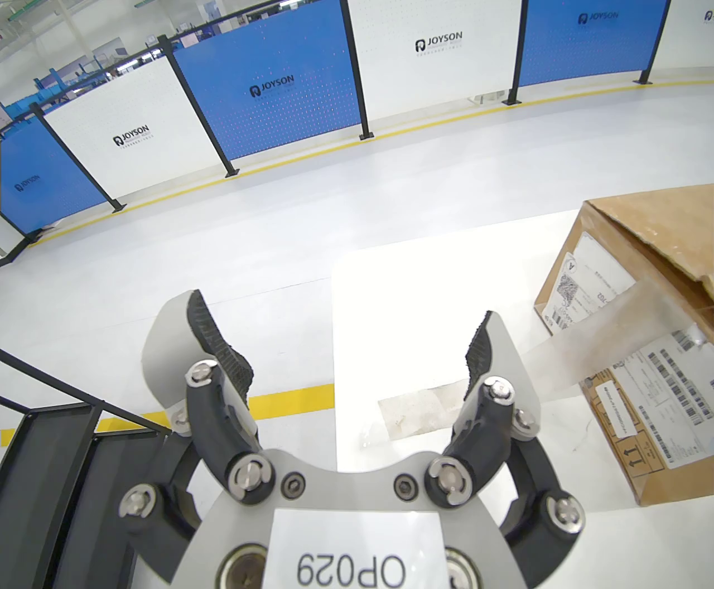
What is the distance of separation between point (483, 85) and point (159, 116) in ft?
10.01

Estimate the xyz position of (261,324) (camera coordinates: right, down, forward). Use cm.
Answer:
(-42.3, 11.1, 132.0)

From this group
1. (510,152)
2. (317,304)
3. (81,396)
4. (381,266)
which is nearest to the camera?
(381,266)

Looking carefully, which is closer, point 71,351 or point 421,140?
point 71,351

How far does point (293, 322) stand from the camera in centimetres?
128.8

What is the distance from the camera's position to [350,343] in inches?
14.83

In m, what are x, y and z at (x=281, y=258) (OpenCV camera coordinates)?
(-0.397, -0.269, 1.635)

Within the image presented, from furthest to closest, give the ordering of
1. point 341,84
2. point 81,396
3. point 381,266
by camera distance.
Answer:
point 341,84 > point 81,396 > point 381,266

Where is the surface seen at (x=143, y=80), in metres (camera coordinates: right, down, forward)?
(-1.747, -1.903, 2.100)

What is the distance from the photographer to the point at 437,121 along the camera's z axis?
8.405 feet

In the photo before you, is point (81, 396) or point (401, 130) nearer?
point (81, 396)

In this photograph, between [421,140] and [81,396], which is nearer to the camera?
[81,396]

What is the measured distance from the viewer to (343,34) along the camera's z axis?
6.712 feet

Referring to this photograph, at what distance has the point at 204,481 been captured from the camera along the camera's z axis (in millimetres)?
917

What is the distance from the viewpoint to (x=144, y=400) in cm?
117.9

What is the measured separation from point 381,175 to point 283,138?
4.023 feet

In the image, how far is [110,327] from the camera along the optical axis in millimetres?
1555

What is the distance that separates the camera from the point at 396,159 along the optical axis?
7.233 ft

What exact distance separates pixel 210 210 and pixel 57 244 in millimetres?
1942

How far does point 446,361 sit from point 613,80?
13.503ft

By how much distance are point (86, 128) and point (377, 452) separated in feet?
12.06

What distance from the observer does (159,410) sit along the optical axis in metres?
1.14

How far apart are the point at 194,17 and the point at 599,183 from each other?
12.496 feet
